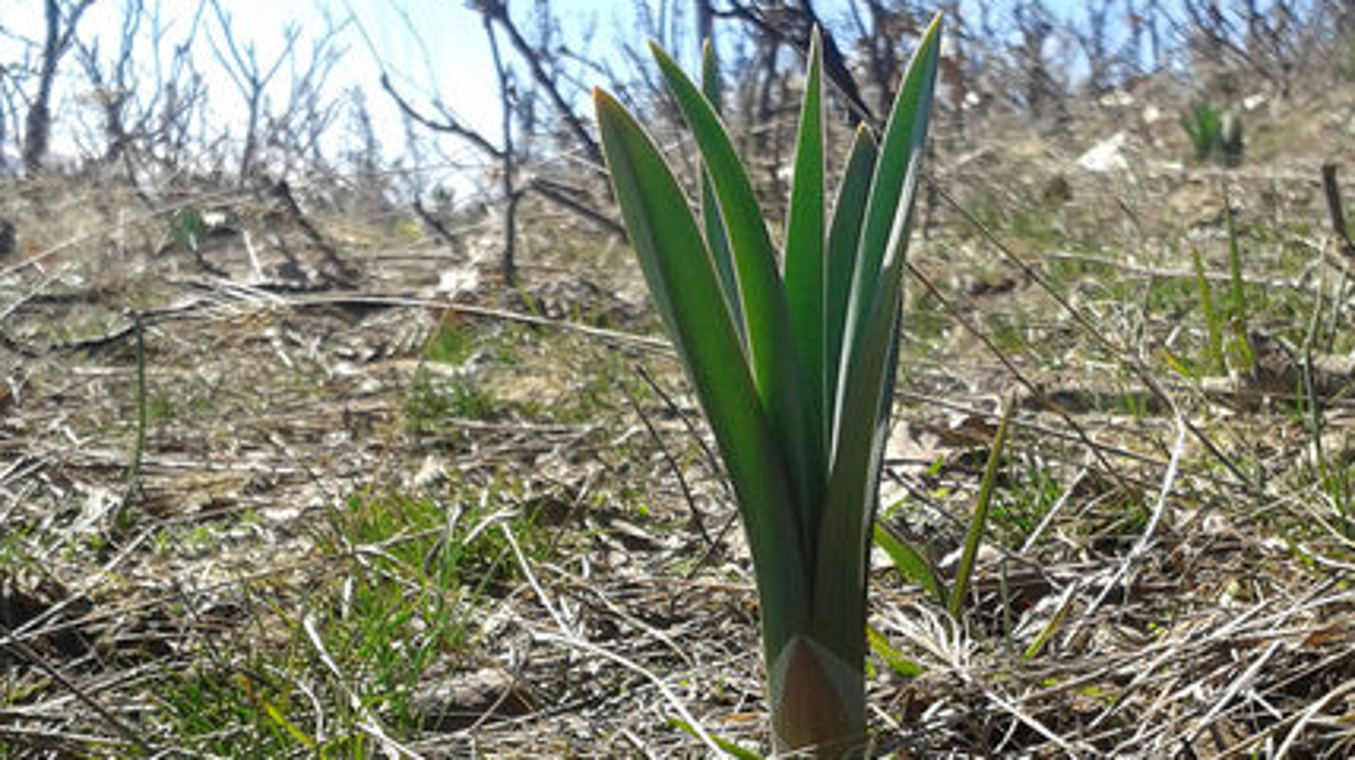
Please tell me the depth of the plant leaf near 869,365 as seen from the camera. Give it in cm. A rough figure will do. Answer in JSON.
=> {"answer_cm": 40}
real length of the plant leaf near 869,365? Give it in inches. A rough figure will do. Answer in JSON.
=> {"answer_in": 5}
